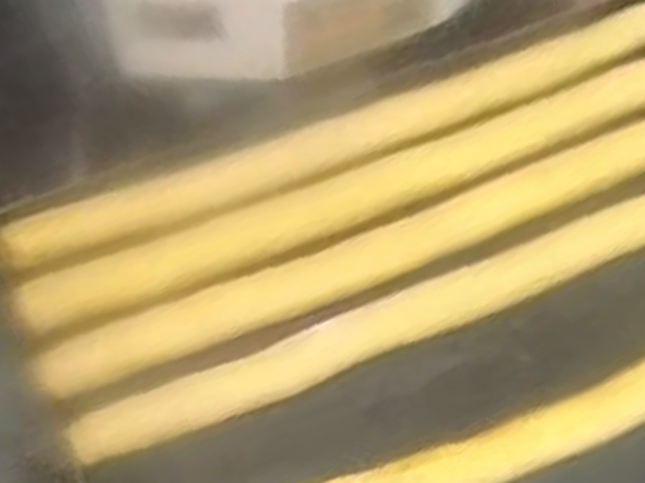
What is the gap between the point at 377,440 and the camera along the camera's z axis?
0.80 m

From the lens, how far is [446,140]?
87.1 centimetres

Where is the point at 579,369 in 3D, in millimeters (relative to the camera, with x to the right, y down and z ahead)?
(184, 92, 807)

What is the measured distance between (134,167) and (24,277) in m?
0.12

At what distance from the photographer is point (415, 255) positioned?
84.5 cm

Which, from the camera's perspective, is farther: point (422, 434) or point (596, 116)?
point (596, 116)

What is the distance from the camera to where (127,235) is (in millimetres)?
827

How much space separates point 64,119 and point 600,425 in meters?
0.44

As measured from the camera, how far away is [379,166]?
863 millimetres

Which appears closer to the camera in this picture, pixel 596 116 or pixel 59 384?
pixel 59 384

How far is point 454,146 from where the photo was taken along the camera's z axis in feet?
2.85

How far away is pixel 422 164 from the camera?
2.833 feet

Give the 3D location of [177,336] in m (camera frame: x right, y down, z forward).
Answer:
(-0.102, 0.067, 0.803)

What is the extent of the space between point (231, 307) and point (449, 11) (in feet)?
0.88

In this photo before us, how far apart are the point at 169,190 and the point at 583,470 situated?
356mm

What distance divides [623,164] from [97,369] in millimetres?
426

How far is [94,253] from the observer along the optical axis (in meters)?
0.83

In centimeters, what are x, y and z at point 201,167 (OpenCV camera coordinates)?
(-8.9, -5.4, 84.7)

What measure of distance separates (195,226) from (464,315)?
0.21 meters

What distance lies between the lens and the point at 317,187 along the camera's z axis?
2.799ft

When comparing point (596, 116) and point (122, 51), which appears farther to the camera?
point (596, 116)
